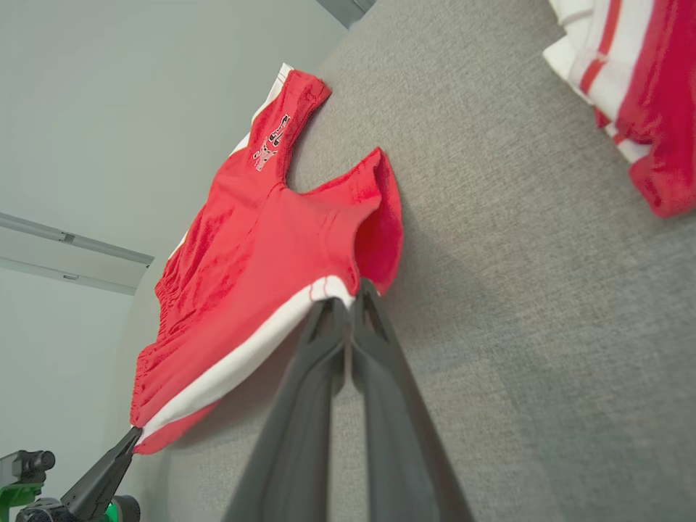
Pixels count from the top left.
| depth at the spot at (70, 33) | 543 mm |
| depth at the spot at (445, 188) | 159 mm |
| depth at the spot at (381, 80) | 210 mm |
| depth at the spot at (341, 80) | 246 mm |
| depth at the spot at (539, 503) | 115 mm |
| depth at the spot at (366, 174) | 186 mm |
